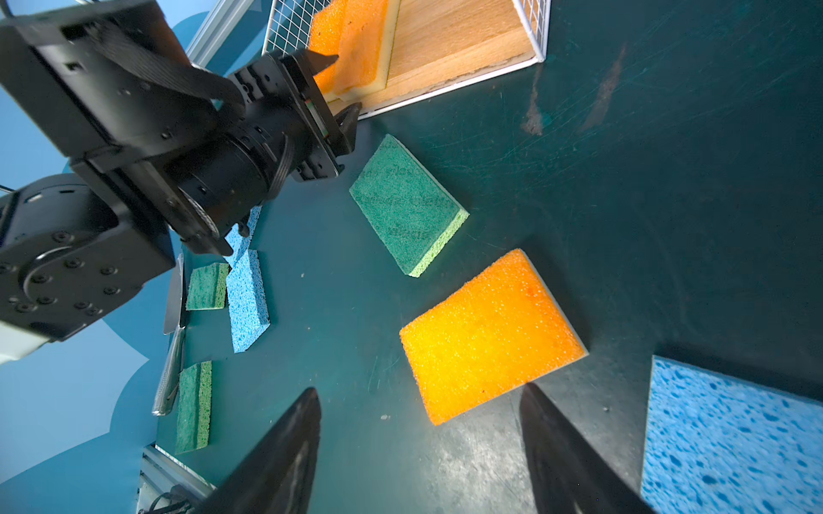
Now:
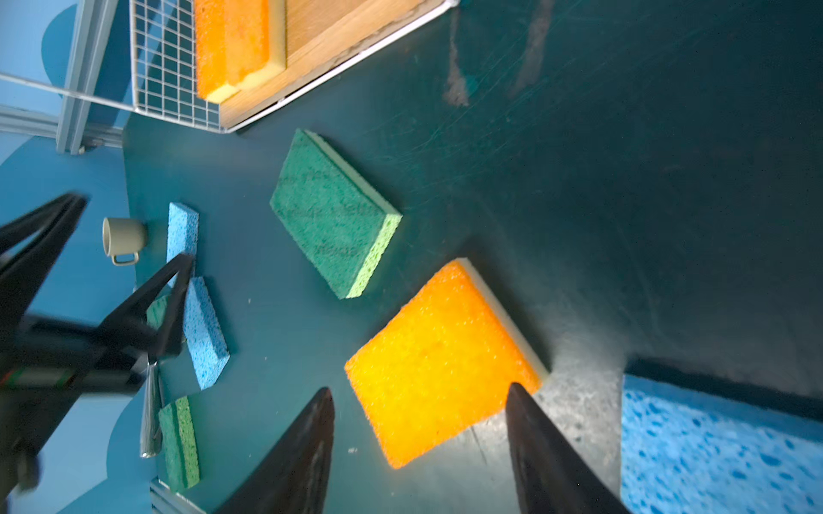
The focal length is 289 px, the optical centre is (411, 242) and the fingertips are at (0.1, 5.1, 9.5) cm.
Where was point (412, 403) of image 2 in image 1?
[461, 365]
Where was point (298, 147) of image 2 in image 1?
[387, 148]
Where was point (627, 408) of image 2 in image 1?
[657, 374]
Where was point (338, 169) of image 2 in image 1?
[421, 169]
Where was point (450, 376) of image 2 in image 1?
[502, 343]
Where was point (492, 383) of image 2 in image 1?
[541, 350]
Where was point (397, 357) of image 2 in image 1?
[454, 325]
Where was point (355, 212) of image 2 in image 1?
[433, 204]
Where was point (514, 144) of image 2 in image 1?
[577, 168]
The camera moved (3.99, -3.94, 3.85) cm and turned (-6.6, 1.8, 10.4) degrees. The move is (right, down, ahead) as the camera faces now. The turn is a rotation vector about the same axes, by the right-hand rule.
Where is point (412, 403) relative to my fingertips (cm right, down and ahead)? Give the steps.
In image 1: (461, 365)
Lens distortion: small
Corrected for the turn = (461, 365) rotated by (6.6, -1.8, -10.4) degrees = (467, 317)
Parallax in y = 317 - 403 = -86 px
Pixels from centre = 317 - 242 = 75 px
Depth = (focal length * move down - pixels from centre * move ahead) / parallax = (289 * (-3.94) - 75 * 3.85) / (-86) = (-1138.66 - 288.75) / (-86) = -1427.41 / (-86) = 16.6 cm
Right of the camera ~ 0.0 cm
Down from the camera ~ 8.7 cm
Offset = (right, down, depth) - fingertips = (0.0, 8.7, 16.6) - (0.1, 5.1, 9.5) = (-0.1, 3.6, 7.1) cm
If I closed now, would that point be between the fingertips? no
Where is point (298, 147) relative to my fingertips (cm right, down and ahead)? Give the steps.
In image 1: (387, 148)
Lens distortion: small
Corrected for the turn = (387, 148) rotated by (6.6, -1.8, -10.4) degrees = (356, 116)
Parallax in x = 356 - 298 = 58 px
Pixels from centre = 356 - 411 = -55 px
Depth = (focal length * move right - pixels from centre * move ahead) / parallax = (289 * 3.99 - (-55) * 3.85) / 58 = (1153.11 - (-211.75)) / 58 = 1364.86 / 58 = 23.5 cm
Right of the camera ~ -9.2 cm
Down from the camera ~ -7.2 cm
Offset = (right, down, depth) - fingertips = (-9.2, -7.2, 23.5) - (0.1, 5.1, 9.5) = (-9.3, -12.3, 14.0) cm
If I closed now, would that point be between the fingertips? no
